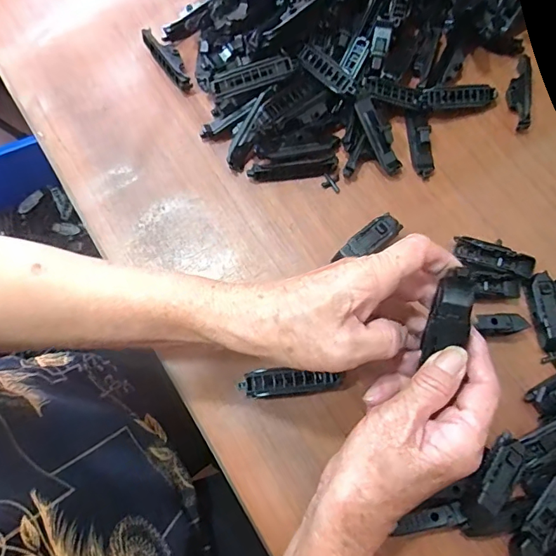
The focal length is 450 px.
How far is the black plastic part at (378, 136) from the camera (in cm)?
40.7
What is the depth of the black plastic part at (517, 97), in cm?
43.7
